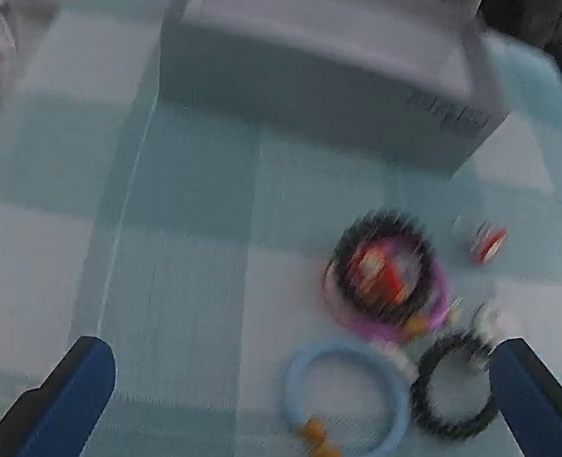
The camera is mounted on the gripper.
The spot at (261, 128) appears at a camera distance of 0.24 m.
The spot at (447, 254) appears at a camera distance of 0.23 m.
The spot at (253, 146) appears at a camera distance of 0.23 m.
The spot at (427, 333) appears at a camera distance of 0.20 m.
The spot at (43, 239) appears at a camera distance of 0.18 m.
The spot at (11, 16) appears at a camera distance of 0.77 m.
